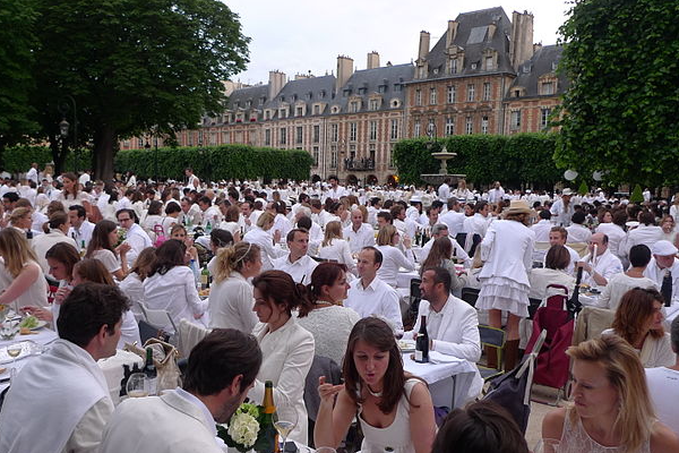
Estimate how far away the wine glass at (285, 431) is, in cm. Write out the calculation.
Opposite edges: (275, 406), (279, 451)
Real span ≈ 30.1 cm
Apparent span = √((279 - 275)² + (451 - 406)²) = 45 px
Focal length ≈ 610 px
Distance from the camera = focal length × real span / apparent span = 610 × 30.1 / 45 = 408.0 cm
